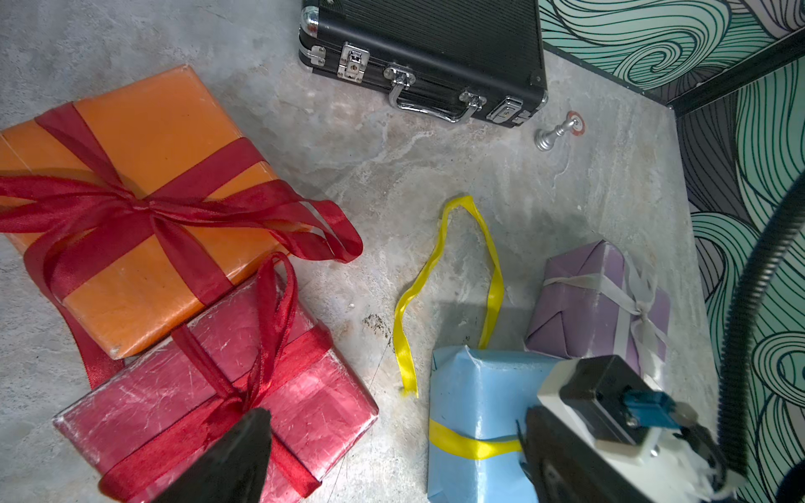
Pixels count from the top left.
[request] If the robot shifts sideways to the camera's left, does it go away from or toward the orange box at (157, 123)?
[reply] toward
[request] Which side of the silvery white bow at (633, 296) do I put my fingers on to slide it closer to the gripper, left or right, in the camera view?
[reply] right
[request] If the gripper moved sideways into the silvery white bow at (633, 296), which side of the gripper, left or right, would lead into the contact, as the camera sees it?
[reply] right
